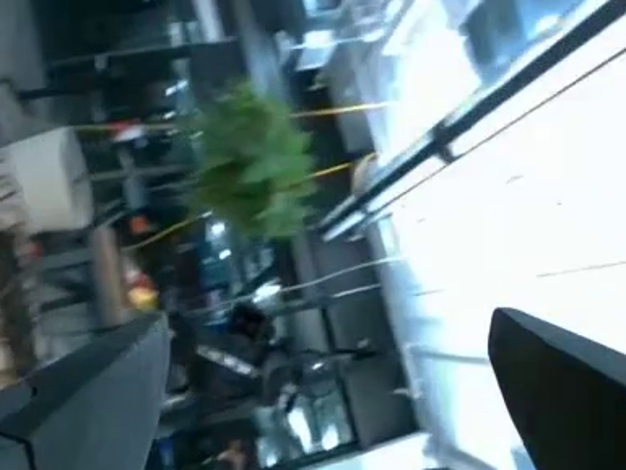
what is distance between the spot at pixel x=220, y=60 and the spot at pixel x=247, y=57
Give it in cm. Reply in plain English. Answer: Straight-line distance, the spot at pixel x=220, y=60 to the spot at pixel x=247, y=57: 27.8 cm.
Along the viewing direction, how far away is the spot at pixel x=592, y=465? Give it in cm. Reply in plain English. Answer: In camera coordinates, the spot at pixel x=592, y=465 has a depth of 7.8 cm.
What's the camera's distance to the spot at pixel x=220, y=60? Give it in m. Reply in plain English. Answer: Along the camera's viewing axis, the spot at pixel x=220, y=60 is 5.202 m out.
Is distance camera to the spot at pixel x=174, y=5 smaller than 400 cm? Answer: no
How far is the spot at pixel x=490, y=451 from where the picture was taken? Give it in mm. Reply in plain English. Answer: The depth of the spot at pixel x=490, y=451 is 4776 mm.
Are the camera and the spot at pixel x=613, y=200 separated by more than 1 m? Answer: yes
